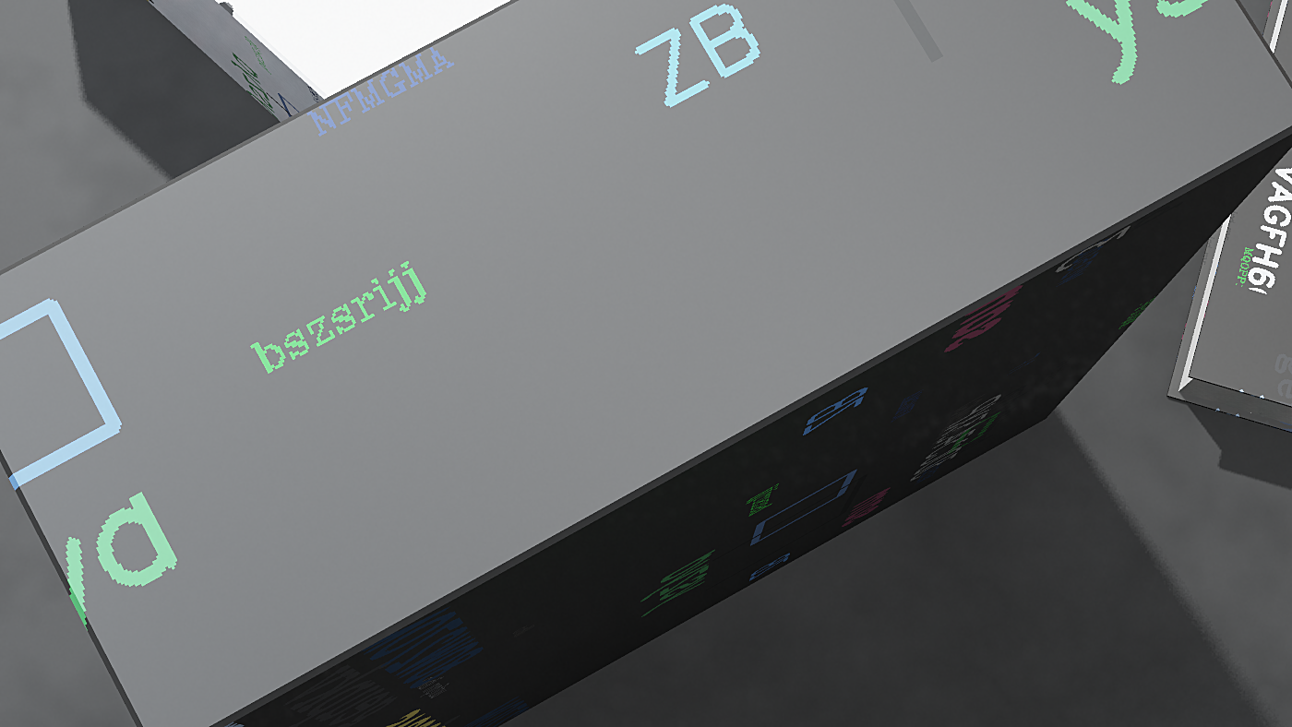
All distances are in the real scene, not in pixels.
(1) Distance from pixel <325, 484> to pixel <1006, 432>? Roughly is fine.
Solution: approximately 22 centimeters
(2) Distance from pixel <802, 353> to pixel <861, 528>? Roughly is fine.
Solution: approximately 21 centimeters
(3) Distance from pixel <671, 286> to pixel <711, 681>? Roughly is fine.
Solution: approximately 22 centimeters
